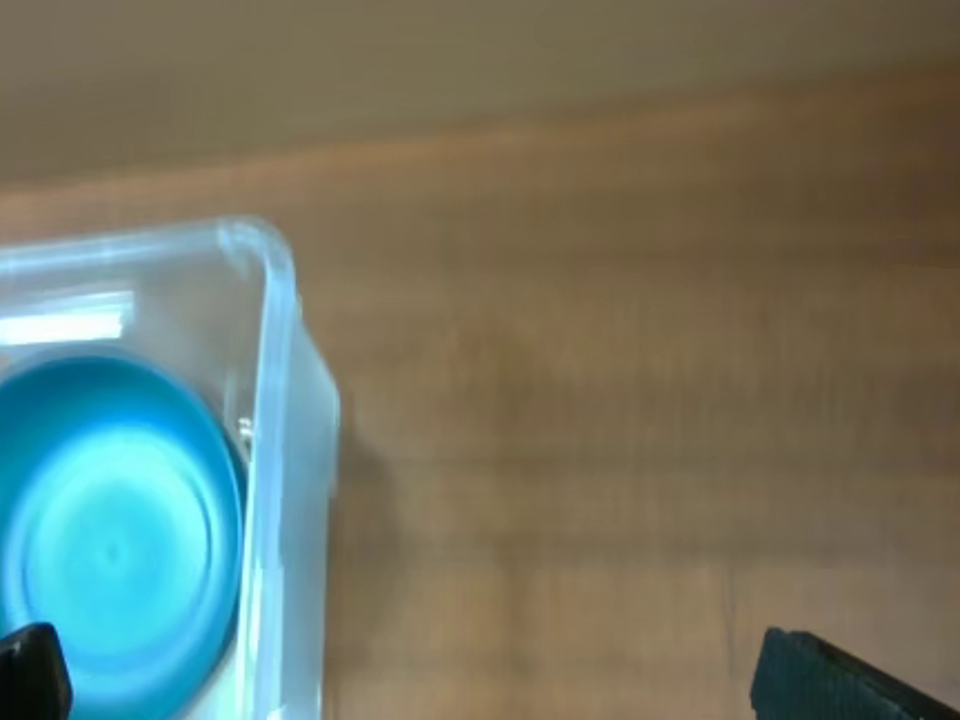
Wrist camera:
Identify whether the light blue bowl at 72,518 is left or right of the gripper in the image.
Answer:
The light blue bowl at 72,518? left.
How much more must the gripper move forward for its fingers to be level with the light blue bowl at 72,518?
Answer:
262 millimeters more.
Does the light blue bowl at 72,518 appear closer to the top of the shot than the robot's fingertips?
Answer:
Yes.
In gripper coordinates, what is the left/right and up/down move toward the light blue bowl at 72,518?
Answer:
Go 200 millimeters to the left and 156 millimeters down.
